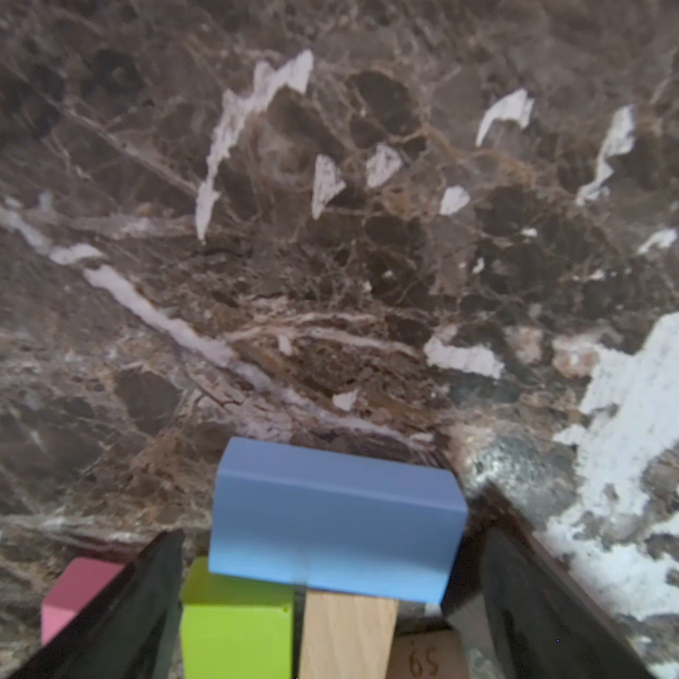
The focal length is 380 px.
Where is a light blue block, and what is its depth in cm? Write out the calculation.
Position in the image: (323, 519)
Opposite edges: (214, 503), (459, 539)
Size in pixels = √((459 - 214)² + (539 - 503)²) = 248 px
Real size ≈ 5.9 cm
Distance = focal length × real size / size in pixels = 380 × 5.9 / 248 = 9.0 cm
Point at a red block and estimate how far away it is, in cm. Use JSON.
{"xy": [86, 576], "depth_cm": 10.8}
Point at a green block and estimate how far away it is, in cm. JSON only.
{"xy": [237, 611], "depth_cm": 9.9}
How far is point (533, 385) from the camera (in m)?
0.097
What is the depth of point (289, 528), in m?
0.092
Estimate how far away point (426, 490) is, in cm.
9.3
